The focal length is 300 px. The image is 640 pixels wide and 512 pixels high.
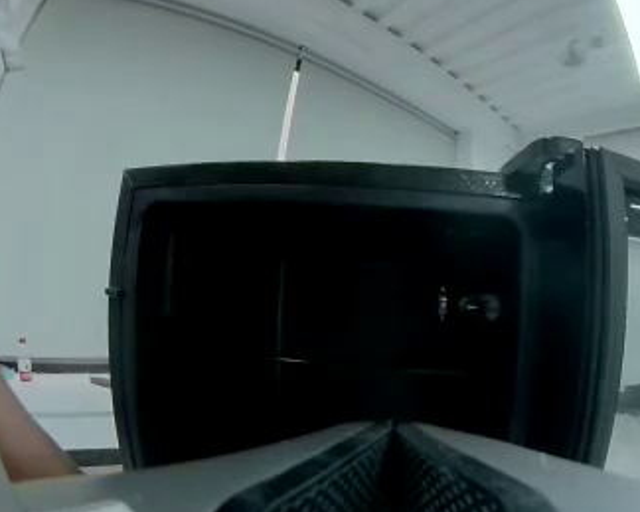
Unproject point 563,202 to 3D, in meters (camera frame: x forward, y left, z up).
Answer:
(0.149, -0.153, 0.038)

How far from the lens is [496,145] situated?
289.2cm

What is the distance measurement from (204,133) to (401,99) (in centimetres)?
176.5

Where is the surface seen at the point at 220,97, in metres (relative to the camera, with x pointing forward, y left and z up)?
(1.859, 0.675, 1.012)

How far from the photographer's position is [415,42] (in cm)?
217.1

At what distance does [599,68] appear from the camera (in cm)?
164.5

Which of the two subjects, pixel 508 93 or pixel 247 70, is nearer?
pixel 247 70

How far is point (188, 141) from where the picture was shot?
70.06 inches

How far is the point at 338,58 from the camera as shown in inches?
85.73

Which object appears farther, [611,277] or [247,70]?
[247,70]

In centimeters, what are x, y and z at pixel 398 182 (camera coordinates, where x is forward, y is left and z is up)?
(21.3, -5.6, 5.5)

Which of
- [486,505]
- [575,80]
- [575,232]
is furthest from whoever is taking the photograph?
[575,80]

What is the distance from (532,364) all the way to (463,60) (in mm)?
2976

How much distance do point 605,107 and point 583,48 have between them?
3.400 ft

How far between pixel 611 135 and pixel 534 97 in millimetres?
981

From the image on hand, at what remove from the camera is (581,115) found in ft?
7.721

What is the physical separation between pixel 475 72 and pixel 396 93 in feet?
2.645

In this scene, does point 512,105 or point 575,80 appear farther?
point 512,105

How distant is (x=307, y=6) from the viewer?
1.778 meters

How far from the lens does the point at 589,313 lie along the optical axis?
119 mm

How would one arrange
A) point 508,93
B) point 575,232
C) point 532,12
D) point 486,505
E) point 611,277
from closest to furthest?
point 486,505, point 611,277, point 575,232, point 532,12, point 508,93

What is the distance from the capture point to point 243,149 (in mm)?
1939

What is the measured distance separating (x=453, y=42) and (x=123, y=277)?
9.290 ft
